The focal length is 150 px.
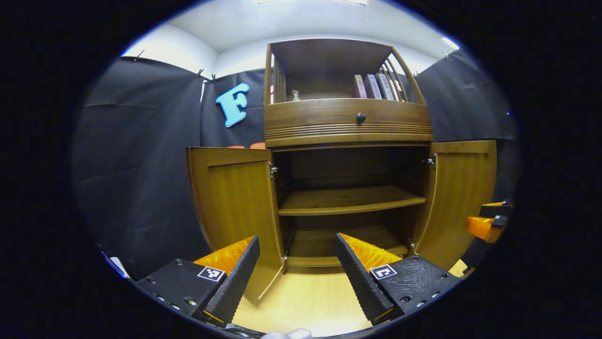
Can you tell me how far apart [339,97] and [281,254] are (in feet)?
3.04

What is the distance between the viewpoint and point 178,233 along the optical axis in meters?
0.60

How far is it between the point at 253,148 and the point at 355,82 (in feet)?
2.39

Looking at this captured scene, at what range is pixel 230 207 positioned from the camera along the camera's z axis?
231mm

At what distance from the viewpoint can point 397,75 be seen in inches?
17.24

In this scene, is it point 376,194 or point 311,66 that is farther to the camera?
point 311,66

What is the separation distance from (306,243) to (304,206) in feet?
0.95

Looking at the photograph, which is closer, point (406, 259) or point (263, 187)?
point (406, 259)

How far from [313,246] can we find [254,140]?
0.77 meters

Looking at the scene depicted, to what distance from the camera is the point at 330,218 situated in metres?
0.80

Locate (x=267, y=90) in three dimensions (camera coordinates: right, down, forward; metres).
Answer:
(-0.105, -0.308, 0.428)

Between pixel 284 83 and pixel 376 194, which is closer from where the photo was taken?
pixel 376 194

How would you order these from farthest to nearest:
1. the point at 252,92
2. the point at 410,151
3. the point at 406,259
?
1. the point at 252,92
2. the point at 410,151
3. the point at 406,259

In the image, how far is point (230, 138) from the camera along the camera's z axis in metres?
0.90

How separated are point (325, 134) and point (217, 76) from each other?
4.057 ft

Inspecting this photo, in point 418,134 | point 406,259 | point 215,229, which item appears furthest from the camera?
point 418,134

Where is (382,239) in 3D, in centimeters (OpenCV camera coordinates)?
(40.3, 37.3, 57.8)

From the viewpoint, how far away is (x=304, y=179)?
2.595 ft

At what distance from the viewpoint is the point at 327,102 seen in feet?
1.30

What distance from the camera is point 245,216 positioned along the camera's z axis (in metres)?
0.28

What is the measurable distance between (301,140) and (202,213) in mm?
325

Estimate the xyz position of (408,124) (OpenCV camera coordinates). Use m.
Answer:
(0.347, -0.168, 0.362)

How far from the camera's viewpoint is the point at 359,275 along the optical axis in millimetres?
75
